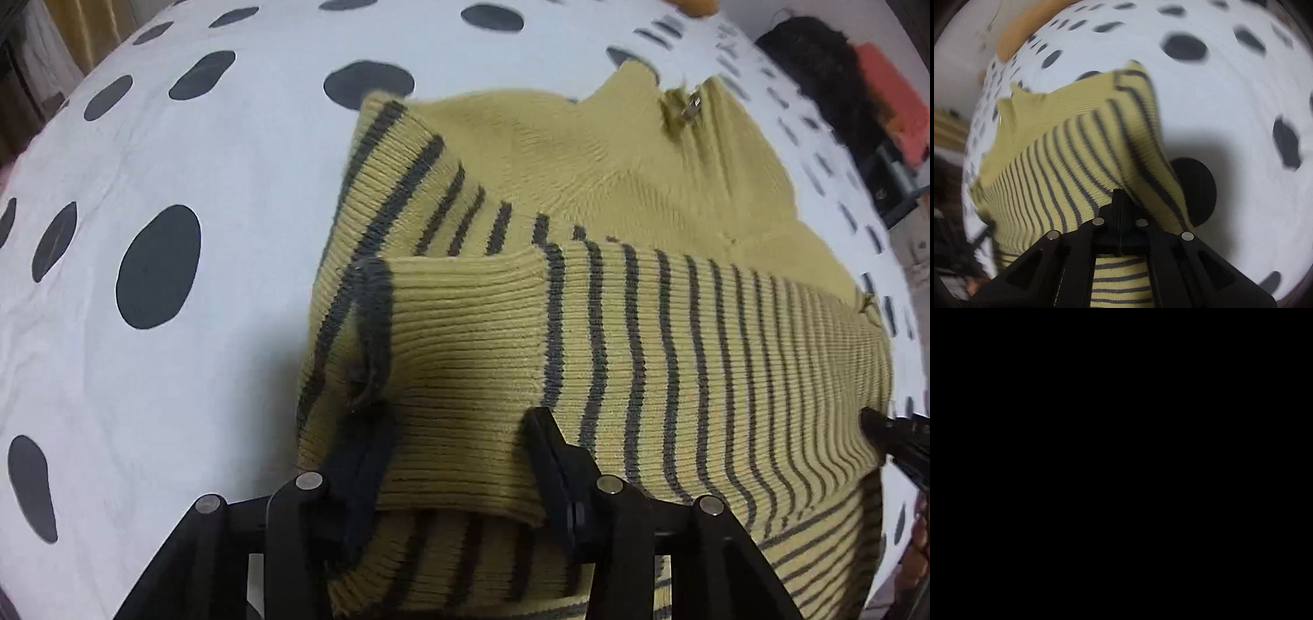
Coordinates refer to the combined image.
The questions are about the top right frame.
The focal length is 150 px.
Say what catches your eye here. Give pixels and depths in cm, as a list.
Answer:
- spotted sheet [1230,118]: 10.0 cm

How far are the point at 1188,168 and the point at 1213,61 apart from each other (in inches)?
5.04

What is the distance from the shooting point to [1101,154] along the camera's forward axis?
121 mm

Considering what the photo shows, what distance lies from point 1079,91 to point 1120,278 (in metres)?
0.208

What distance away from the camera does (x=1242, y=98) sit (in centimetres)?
9.8

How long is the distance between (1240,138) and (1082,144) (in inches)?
5.62

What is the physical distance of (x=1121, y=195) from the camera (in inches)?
4.16

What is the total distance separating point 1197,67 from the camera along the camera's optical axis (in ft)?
0.396

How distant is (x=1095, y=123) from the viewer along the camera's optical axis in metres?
0.132

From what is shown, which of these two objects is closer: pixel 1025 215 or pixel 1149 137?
pixel 1149 137

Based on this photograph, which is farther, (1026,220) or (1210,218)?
(1026,220)

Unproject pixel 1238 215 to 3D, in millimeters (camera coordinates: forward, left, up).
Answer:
(82, -93, -47)

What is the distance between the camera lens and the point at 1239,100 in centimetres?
9.9

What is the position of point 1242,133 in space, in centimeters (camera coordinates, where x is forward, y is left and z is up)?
(9.4, -10.3, 2.0)

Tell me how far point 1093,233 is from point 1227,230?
3.99 inches

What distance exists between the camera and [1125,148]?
116 millimetres

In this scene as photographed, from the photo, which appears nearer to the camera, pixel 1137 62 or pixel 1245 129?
pixel 1245 129

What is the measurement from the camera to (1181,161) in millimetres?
111
